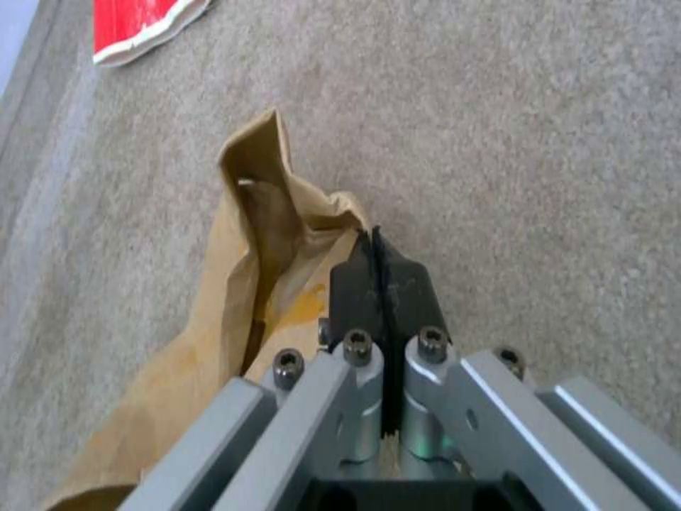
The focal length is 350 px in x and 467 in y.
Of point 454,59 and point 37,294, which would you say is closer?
point 454,59

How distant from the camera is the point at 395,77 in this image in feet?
0.677

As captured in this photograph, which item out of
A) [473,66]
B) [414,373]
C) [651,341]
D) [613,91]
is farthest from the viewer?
[473,66]

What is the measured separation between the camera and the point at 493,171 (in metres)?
0.167

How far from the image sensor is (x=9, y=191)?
0.476 meters

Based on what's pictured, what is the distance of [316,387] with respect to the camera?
7.5 cm

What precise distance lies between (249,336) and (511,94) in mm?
165

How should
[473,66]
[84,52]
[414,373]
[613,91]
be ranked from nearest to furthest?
[414,373] < [613,91] < [473,66] < [84,52]

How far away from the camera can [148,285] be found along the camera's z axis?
0.277 meters

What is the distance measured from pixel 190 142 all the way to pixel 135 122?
10.1cm

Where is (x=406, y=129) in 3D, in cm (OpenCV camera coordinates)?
(3.7, -5.3, 19.5)

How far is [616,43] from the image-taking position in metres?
0.153

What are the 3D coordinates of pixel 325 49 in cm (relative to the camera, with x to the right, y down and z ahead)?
(-1.1, -10.7, 24.0)

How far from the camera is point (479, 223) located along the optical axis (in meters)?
0.164

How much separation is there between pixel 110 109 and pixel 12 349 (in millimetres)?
218

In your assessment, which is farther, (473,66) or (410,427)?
(473,66)

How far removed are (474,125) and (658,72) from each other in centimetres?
7.2

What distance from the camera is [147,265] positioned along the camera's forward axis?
283mm

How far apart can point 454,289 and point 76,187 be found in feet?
1.347

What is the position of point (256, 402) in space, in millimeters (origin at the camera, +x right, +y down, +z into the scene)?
(-18, 24, 74)

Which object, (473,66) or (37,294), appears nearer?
(473,66)

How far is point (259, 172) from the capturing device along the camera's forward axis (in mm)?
177

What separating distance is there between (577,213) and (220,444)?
5.99 inches
